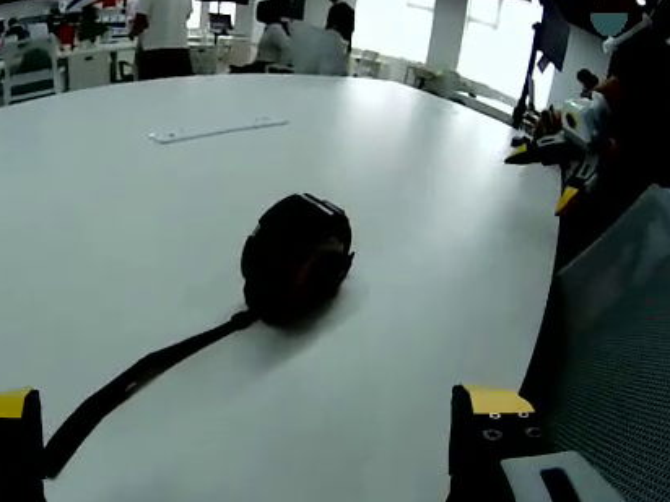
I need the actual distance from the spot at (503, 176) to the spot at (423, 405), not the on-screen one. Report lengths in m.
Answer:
0.645 m
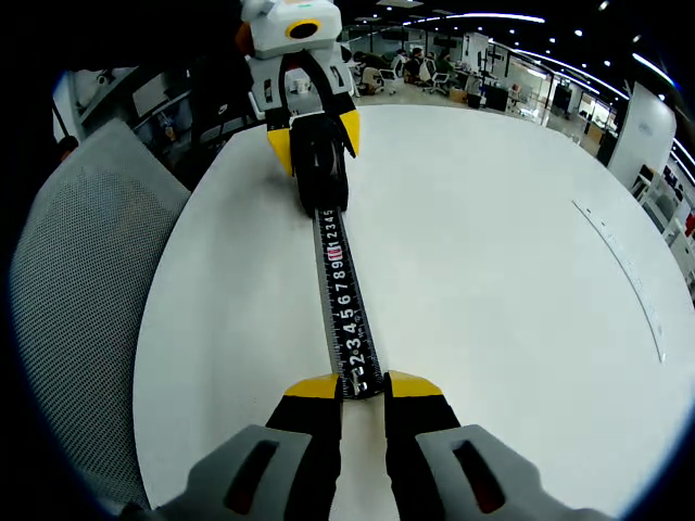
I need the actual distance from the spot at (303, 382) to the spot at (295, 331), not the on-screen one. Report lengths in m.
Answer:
0.058 m
